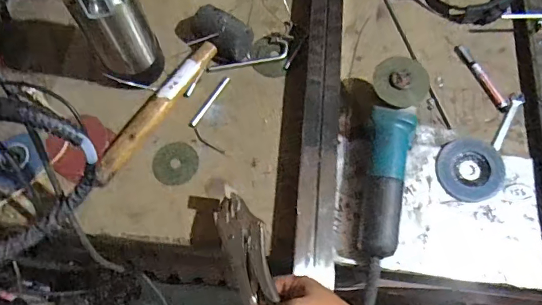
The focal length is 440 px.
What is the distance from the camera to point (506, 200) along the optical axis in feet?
2.105

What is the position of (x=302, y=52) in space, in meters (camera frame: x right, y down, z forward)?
(0.051, -0.160, 0.704)

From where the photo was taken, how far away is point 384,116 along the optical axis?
625 mm

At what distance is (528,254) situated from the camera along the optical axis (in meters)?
0.626

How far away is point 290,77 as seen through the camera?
0.713 metres

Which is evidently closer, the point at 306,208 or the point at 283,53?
the point at 306,208

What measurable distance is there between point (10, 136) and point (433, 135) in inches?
25.55

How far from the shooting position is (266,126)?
69.8 centimetres

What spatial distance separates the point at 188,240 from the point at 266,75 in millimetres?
293

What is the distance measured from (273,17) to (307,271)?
1.416ft

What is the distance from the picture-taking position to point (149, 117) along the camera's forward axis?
0.675 m

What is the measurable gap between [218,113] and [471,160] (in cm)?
39.4

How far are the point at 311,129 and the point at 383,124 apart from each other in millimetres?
102

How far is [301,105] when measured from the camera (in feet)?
2.177

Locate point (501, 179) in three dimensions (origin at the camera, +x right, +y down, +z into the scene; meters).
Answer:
(0.339, 0.040, 0.649)

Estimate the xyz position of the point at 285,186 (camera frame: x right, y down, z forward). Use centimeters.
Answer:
(2.0, 4.9, 63.9)

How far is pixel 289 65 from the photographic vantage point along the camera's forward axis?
0.724 m

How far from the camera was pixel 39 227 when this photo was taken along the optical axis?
0.580m

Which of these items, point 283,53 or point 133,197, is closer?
point 133,197

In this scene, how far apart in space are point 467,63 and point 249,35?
35.7 cm

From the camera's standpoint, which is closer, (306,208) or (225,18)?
(306,208)
